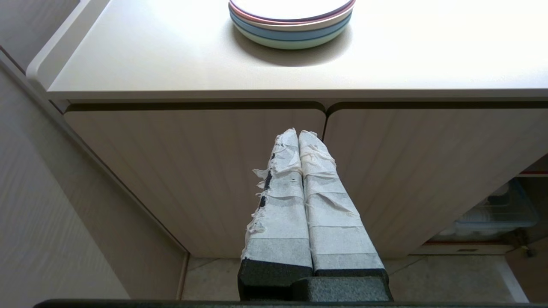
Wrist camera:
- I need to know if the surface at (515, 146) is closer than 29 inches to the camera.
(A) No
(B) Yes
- (B) Yes
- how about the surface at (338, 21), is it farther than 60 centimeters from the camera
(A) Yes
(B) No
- (B) No
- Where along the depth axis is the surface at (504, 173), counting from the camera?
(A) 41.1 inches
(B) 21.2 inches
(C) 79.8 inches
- (B) 21.2 inches
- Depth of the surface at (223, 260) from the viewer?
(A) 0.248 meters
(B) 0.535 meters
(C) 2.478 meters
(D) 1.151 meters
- (D) 1.151 meters
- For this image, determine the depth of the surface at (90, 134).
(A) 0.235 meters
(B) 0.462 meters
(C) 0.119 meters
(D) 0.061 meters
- (B) 0.462 meters
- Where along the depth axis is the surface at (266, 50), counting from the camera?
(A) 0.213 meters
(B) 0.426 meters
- (B) 0.426 meters
